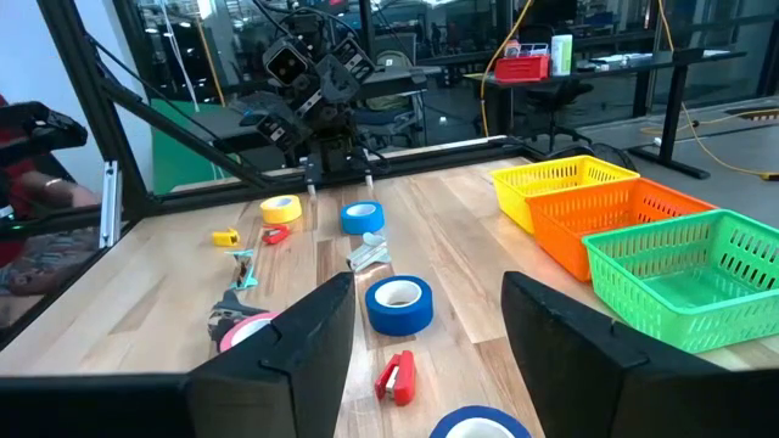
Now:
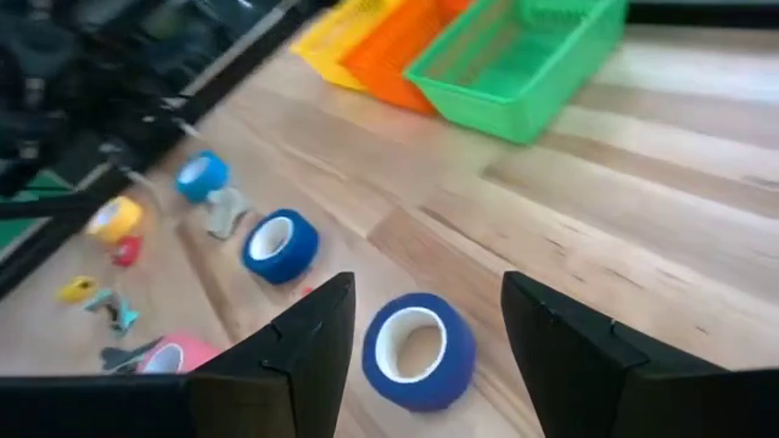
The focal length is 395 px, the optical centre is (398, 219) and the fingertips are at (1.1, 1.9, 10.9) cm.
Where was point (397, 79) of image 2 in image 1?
[570, 238]
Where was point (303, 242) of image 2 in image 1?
[420, 314]
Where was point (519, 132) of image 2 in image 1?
[670, 339]
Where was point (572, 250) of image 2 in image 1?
out of view
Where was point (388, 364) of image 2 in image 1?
out of view
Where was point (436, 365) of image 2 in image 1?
out of view
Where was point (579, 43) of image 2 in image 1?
[760, 302]
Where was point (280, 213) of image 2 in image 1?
[416, 280]
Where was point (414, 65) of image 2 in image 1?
[594, 236]
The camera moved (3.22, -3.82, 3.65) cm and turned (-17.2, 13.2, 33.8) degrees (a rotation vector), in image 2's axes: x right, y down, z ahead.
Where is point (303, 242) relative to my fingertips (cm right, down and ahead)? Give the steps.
Match in image 1: (420, 314)
Lens distortion: small
Without the rotation = (420, 314) rotated by (17.2, -13.2, -33.8) degrees = (348, 198)
Disparity in x = 348 - 303 = 45 px
Pixels from centre = 348 - 398 = -50 px
Depth = (focal length * move right - pixels from centre * move ahead) / disparity = (395 * 3.22 - (-50) * 3.65) / 45 = (1271.9 - (-182.5)) / 45 = 1454.4 / 45 = 32.3 cm
Right of the camera = (x - centre x) * depth / focal length = (303 - 398) * 32.3 / 395 = -7.8 cm
Down from the camera = (y - centre y) * depth / focal length = (242 - 219) * 32.3 / 395 = 1.9 cm
From the fingertips = (right, down, depth) - fingertips = (-7.8, 1.9, 32.3) - (1.1, 1.9, 10.9) = (-8.9, 0.0, 21.4) cm
Between the fingers? no
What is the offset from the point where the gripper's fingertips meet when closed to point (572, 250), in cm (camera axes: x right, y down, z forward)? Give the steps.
Match in image 1: out of view, so can't triangulate
Estimated depth ≈ 23.5 cm
Right of the camera = (x - centre x) * depth / focal length = (572 - 398) * 23.5 / 395 = 10.4 cm
Down from the camera = (y - centre y) * depth / focal length = (250 - 219) * 23.5 / 395 = 1.8 cm
From the fingertips = (right, down, depth) - fingertips = (10.4, 1.8, 23.5) - (1.1, 1.9, 10.9) = (9.3, -0.1, 12.6) cm
Between the fingers? no
